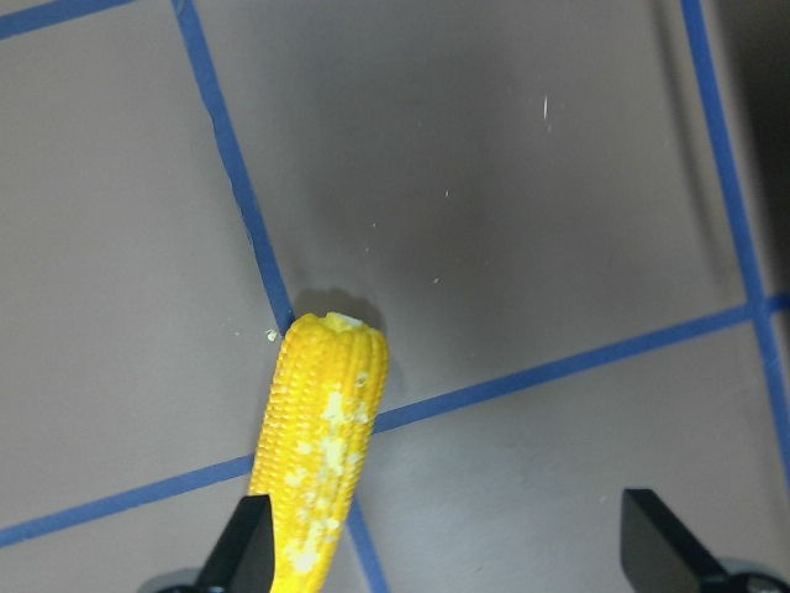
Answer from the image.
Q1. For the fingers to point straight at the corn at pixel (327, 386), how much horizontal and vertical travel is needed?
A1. left by 4.4 cm, up by 0.8 cm

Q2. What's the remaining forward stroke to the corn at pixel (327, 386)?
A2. 9.4 cm

